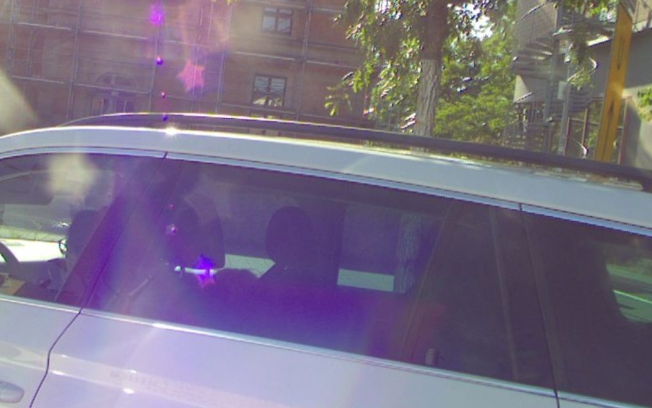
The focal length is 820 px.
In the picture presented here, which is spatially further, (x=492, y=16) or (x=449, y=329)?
(x=492, y=16)

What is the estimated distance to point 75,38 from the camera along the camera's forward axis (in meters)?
31.1

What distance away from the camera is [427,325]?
124 inches

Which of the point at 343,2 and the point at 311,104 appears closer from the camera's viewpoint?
the point at 343,2

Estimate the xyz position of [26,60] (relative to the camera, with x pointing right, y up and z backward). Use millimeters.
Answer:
(-12098, 5606, -31538)

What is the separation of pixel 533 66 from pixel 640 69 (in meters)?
3.42

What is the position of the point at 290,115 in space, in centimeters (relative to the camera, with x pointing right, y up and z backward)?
(-151, 339, -3275)

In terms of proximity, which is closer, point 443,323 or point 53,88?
point 443,323

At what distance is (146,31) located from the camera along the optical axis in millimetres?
31583

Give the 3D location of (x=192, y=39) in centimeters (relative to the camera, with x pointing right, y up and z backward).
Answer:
(-531, 626, -3191)

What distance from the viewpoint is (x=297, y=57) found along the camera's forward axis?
32242mm

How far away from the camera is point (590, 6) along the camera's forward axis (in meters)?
4.81

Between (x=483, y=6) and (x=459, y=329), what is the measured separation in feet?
9.03

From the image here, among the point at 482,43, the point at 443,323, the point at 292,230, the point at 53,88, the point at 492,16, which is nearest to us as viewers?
the point at 292,230

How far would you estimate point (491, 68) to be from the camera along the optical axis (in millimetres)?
5547

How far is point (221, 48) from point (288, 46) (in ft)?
11.0

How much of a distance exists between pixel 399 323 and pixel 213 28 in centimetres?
3085

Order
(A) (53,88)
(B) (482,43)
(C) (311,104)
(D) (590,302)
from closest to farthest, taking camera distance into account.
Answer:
(D) (590,302), (B) (482,43), (A) (53,88), (C) (311,104)

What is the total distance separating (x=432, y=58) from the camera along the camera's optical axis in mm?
4935

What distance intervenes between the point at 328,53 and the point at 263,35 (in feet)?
8.90

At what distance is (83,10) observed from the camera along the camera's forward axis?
102ft

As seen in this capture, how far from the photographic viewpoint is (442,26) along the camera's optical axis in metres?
4.93

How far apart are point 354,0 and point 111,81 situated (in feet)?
112
